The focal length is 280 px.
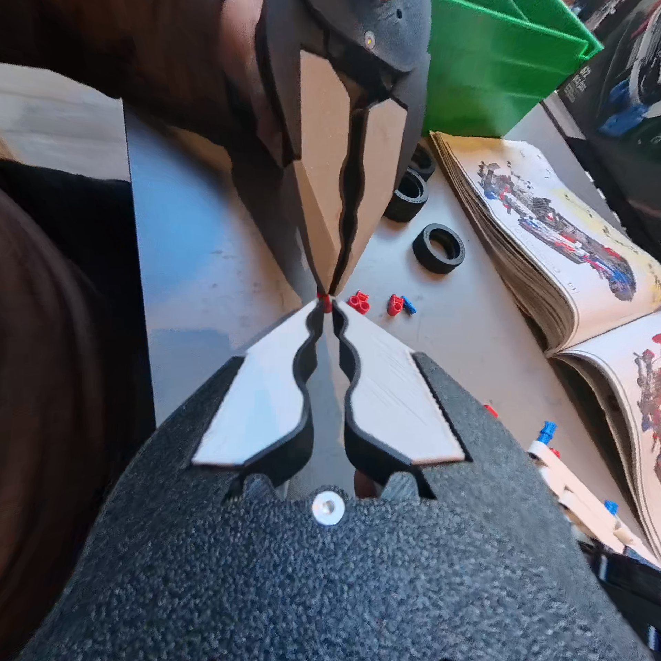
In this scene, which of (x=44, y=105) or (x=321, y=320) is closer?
(x=321, y=320)

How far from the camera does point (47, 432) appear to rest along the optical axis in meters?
0.150

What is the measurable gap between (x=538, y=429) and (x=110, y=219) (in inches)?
16.47

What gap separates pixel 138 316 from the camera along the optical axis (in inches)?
9.63

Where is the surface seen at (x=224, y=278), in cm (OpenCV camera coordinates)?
(-6.6, -3.2, 17.2)

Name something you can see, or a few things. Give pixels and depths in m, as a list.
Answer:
- instruction book (536, 221): 0.280 m

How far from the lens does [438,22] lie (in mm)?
196

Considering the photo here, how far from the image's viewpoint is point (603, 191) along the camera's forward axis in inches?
16.71

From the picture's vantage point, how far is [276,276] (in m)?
0.185

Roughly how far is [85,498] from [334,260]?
21.1 cm

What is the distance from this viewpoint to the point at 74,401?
170 mm

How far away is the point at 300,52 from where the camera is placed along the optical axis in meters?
0.112

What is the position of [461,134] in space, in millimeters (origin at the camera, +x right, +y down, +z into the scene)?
(154, -231, 326)

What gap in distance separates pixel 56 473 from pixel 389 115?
262mm

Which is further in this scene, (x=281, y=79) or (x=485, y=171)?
(x=485, y=171)

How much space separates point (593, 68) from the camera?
1.478 feet

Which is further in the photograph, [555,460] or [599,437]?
[599,437]

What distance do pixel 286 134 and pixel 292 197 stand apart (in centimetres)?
2.5
